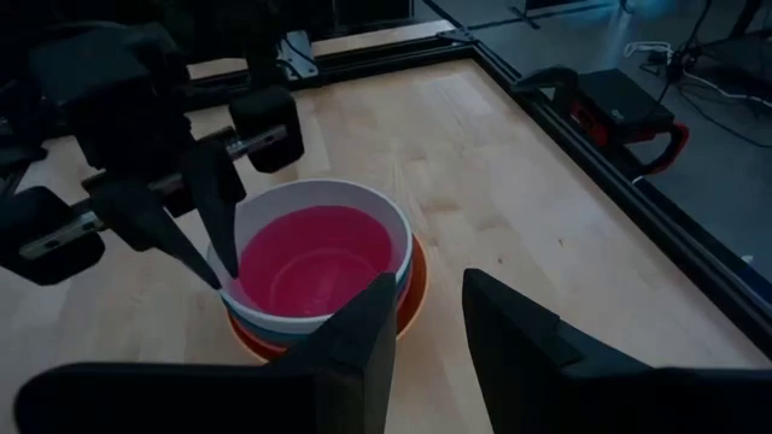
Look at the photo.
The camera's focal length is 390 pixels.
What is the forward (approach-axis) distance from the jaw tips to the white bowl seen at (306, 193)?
The white bowl seen at (306, 193) lies ahead of the gripper tips, along the gripper axis, by 8.9 inches.
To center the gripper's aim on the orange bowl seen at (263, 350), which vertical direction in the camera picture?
Aiming the end effector at the orange bowl seen at (263, 350) requires, in the camera image, a move down.
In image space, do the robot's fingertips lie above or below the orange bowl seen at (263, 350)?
In the picture, the robot's fingertips are above the orange bowl seen at (263, 350).
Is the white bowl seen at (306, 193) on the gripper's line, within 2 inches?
No.
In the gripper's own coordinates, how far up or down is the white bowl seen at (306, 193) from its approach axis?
The up/down offset of the white bowl seen at (306, 193) from the tool axis, in gripper coordinates, is 1.6 inches down.
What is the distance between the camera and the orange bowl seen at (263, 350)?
The orange bowl seen at (263, 350) sits 10.8 inches from the camera.
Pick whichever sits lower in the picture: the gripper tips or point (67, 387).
In the picture, point (67, 387) appears lower than the gripper tips.
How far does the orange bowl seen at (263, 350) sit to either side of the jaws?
The sideways correction needed to align the end effector with the orange bowl seen at (263, 350) is 3.9 inches to the left.
